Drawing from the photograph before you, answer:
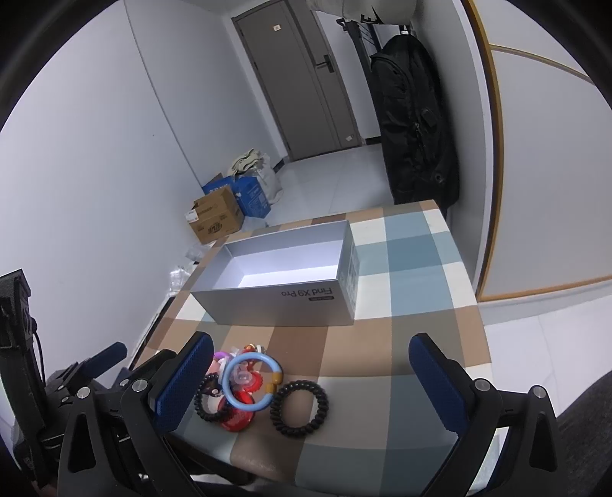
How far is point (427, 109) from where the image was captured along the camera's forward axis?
0.348 metres

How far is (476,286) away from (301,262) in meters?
0.425

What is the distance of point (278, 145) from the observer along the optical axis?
94.62 inches

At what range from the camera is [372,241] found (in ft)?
1.034

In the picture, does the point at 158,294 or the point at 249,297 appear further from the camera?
the point at 158,294

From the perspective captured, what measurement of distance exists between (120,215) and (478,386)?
4.089 ft

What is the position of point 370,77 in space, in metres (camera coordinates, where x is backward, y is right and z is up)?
(-0.429, 0.143, 0.462)

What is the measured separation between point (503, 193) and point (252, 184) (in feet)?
4.535

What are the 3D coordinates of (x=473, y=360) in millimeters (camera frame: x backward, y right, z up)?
(-149, 132, -78)

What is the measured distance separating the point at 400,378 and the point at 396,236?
198 millimetres

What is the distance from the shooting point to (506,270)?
40.5cm

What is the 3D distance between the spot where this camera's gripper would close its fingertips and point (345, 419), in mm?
90

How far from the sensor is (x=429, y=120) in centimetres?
36.0

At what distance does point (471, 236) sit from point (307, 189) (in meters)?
1.425

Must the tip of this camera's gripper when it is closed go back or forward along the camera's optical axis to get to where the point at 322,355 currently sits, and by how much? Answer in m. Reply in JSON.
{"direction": "forward", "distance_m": 0.080}

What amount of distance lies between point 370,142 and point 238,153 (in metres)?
1.377

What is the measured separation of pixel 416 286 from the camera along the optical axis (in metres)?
0.232

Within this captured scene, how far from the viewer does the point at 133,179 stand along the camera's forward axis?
2.835 feet

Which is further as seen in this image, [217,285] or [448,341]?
[217,285]

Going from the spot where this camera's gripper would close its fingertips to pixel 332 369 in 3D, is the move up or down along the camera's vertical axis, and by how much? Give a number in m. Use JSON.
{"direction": "down", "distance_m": 0.055}

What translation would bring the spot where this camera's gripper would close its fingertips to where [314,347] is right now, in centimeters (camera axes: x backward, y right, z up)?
(-9.0, 0.1, -4.2)

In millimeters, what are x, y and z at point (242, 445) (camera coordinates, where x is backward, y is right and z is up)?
(-155, -61, -156)

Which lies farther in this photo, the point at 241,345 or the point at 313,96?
the point at 313,96

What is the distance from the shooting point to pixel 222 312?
0.865 feet

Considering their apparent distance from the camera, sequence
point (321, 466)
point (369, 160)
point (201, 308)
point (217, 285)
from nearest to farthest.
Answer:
point (321, 466) → point (217, 285) → point (201, 308) → point (369, 160)

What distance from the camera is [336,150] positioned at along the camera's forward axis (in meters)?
2.367

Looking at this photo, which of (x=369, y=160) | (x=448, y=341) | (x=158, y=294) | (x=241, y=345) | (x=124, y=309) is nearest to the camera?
(x=448, y=341)
